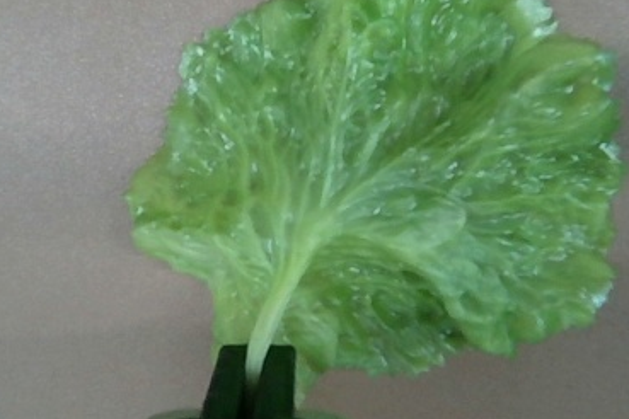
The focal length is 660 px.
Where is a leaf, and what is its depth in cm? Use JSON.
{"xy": [394, 172], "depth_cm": 16.1}
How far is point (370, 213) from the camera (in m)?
0.161
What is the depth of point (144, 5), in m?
0.181
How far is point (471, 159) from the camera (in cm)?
16.0
